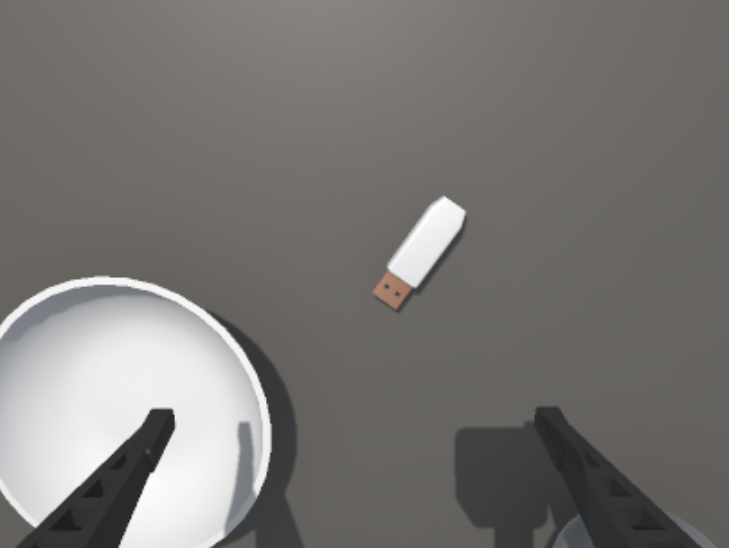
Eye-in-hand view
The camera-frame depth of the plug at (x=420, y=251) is 0.21 metres.
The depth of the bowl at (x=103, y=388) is 0.24 metres.
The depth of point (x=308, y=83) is 0.21 metres.
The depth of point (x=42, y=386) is 0.23 metres.
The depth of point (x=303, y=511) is 0.25 metres.
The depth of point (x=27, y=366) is 0.22 metres.
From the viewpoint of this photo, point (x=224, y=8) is 0.20 metres away.
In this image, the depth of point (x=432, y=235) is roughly 0.21 metres.
